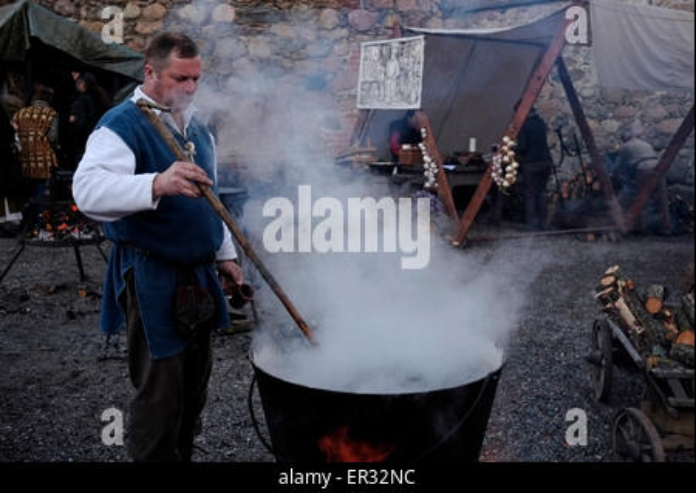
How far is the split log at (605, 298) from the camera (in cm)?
360.4
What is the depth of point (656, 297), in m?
3.264
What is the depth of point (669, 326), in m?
3.142
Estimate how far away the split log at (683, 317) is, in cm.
296.7
